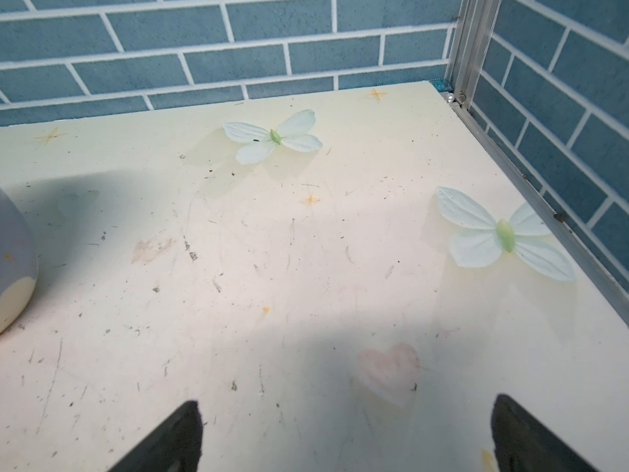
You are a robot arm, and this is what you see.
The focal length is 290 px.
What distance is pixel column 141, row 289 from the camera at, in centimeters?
21.6
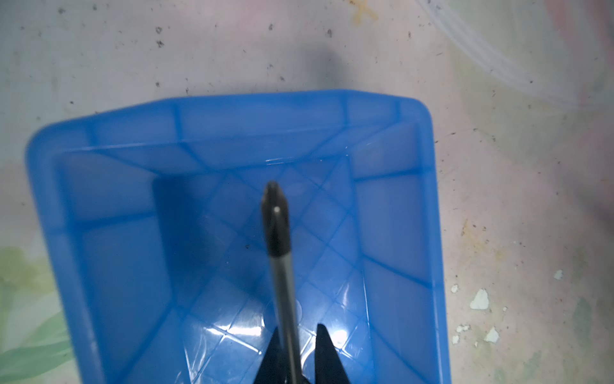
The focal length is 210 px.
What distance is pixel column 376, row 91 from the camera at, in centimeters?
14.7
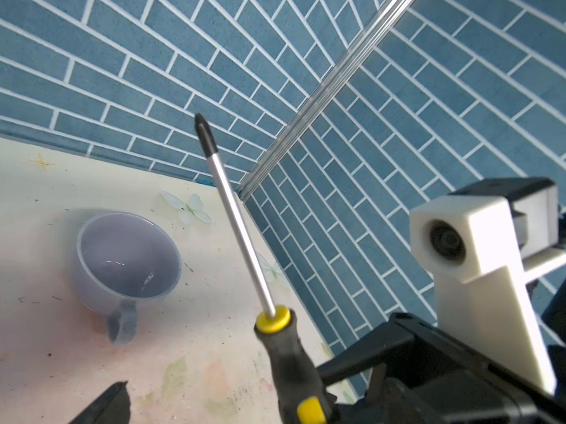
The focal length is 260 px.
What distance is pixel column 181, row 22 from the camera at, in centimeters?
40.7
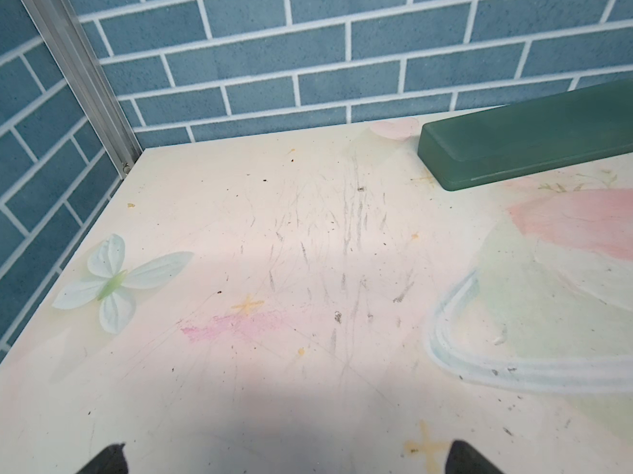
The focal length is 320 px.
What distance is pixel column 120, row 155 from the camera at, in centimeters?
43.3
